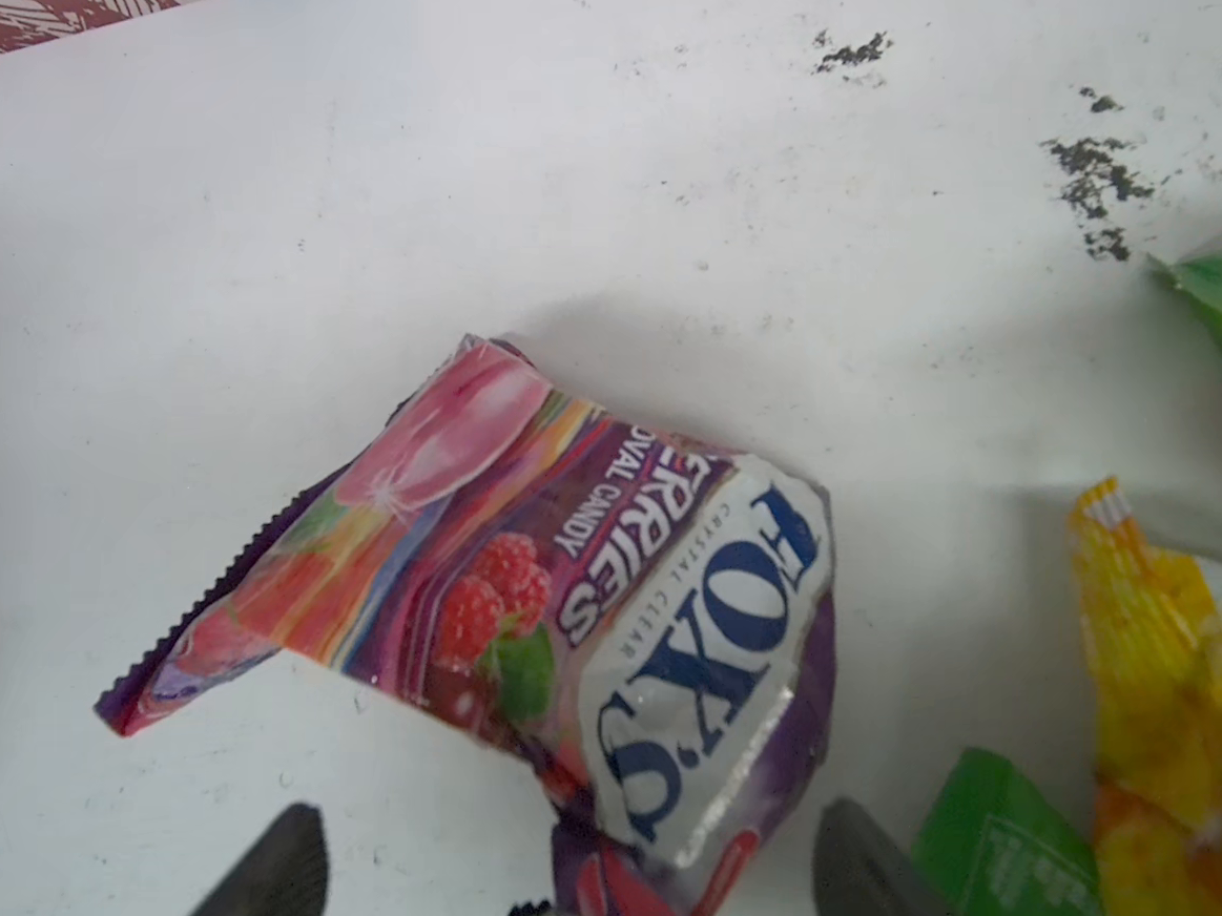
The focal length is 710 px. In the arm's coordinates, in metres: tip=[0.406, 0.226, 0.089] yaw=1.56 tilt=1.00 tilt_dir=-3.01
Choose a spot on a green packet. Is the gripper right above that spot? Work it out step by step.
Green packet: pixel (1006, 858)
Where the gripper would land: (587, 839)
Gap right in the image ≈ 0.069 m
Gap up in the image ≈ 0.000 m
Image right, in the arm's axes = (cos(yaw), sin(yaw)) = (cos(1.56), sin(1.56)) = (0.011, 1.000)
Image up, in the arm's axes = (-sin(yaw), cos(yaw)) = (-1.000, 0.011)
Move = gap right × image right + gap up × image up = 0.069 × (0.011, 1.000) + 0.000 × (-1.000, 0.011) = (0.001, 0.069) m
Goal = tip + move = (0.406, 0.226) + (0.001, 0.069) = (0.407, 0.295) m
Length of the move = √(0.001² + 0.069²) = 0.069 m
Lined up (within 0.02 m)? 0.069 ≥ 0.02, so no
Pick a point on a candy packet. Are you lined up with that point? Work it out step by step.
Candy packet: pixel (564, 575)
Where the gripper would land: (587, 839)
Gap right in the image ≈ -0.001 m
Gap up in the image ≈ 0.035 m
Image right, in the arm's axes = (cos(yaw), sin(yaw)) = (cos(1.56), sin(1.56)) = (0.011, 1.000)
Image up, in the arm's axes = (-sin(yaw), cos(yaw)) = (-1.000, 0.011)
Move = gap right × image right + gap up × image up = -0.001 × (0.011, 1.000) + 0.035 × (-1.000, 0.011) = (-0.035, -0.001) m
Goal = tip + move = (0.406, 0.226) + (-0.035, -0.001) = (0.371, 0.225) m
Length of the move = √((-0.035)² + (-0.001)²) = 0.035 m
Lined up (within 0.02 m)? 0.035 ≥ 0.02, so no
